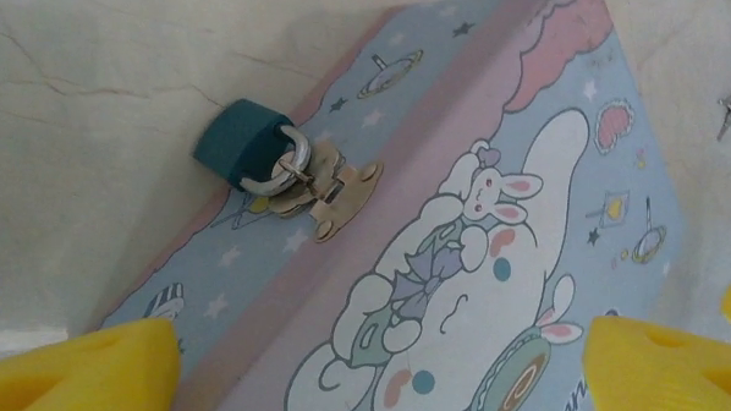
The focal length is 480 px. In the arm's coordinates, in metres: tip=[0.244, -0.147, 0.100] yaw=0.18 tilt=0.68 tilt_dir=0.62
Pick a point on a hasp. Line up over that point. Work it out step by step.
Hasp: pixel (325, 191)
Where the gripper would land: (353, 322)
Error right in the picture ≈ 0.005 m (measured in the arm's xy plane; from this camera angle, the point appears left of the landing spot)
Error up in the picture ≈ 0.023 m
Picture right, in the arm's axes = (cos(yaw), sin(yaw)) = (cos(0.18), sin(0.18)) = (0.984, 0.179)
Picture up, in the arm's axes = (-sin(yaw), cos(yaw)) = (-0.179, 0.984)
Move = error right × picture right + error up × picture up = 0.005 × (0.984, 0.179) + 0.023 × (-0.179, 0.984) = (0.001, 0.024) m
Target = tip + move = (0.244, -0.147) + (0.001, 0.024) = (0.245, -0.123) m
Distance to move = √(0.001² + 0.024²) = 0.024 m
Lined up before the move (within 0.02 m)? 0.024 ≥ 0.02, so no
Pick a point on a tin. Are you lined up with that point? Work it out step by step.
Tin: pixel (482, 270)
Where the gripper would land: (353, 322)
Error right in the picture ≈ 0.038 m
Error up in the picture ≈ 0.002 m
Picture right, in the arm's axes = (cos(yaw), sin(yaw)) = (cos(0.18), sin(0.18)) = (0.984, 0.179)
Picture up, in the arm's axes = (-sin(yaw), cos(yaw)) = (-0.179, 0.984)
Move = error right × picture right + error up × picture up = 0.038 × (0.984, 0.179) + 0.002 × (-0.179, 0.984) = (0.037, 0.009) m
Target = tip + move = (0.244, -0.147) + (0.037, 0.009) = (0.281, -0.138) m
Distance to move = √(0.037² + 0.009²) = 0.038 m
Lined up (within 0.02 m)? 0.038 ≥ 0.02, so no
